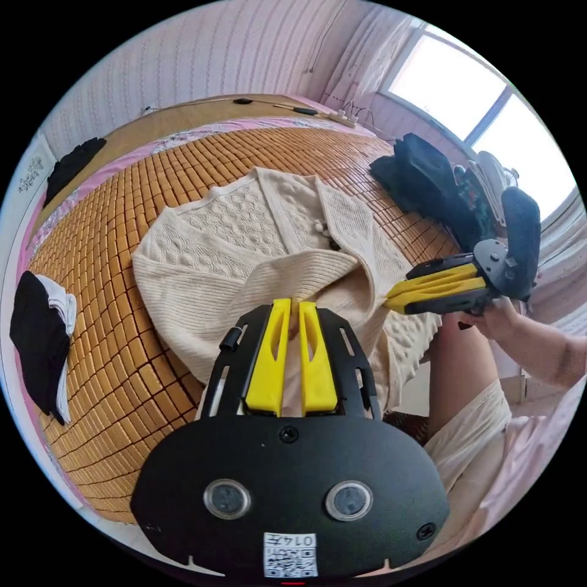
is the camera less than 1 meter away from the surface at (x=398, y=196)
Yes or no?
Yes.
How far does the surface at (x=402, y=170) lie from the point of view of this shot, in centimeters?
43 centimeters.
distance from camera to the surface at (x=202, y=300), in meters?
0.22 meters.
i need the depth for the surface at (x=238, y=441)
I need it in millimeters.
43 millimeters.
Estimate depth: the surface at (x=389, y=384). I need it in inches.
10 inches.
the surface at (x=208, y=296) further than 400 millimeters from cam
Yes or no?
No.
